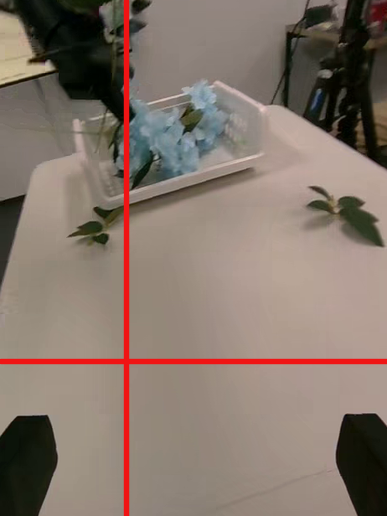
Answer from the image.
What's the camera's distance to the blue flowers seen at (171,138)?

0.621 metres

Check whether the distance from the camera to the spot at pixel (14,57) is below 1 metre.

no

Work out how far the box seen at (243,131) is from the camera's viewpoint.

0.726 metres

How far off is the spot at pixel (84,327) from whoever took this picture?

0.447 metres

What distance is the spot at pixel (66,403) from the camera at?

0.368 metres

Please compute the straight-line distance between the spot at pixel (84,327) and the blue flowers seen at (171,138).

0.379 metres

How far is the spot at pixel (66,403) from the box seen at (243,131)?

0.623 metres

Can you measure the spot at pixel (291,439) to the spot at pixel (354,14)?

0.986 metres

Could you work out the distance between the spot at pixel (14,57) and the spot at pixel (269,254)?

1.698 metres

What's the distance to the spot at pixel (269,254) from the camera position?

0.498 metres

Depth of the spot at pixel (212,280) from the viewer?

0.476 metres

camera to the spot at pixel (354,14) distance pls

0.826 metres

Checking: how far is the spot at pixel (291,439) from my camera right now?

0.307 metres

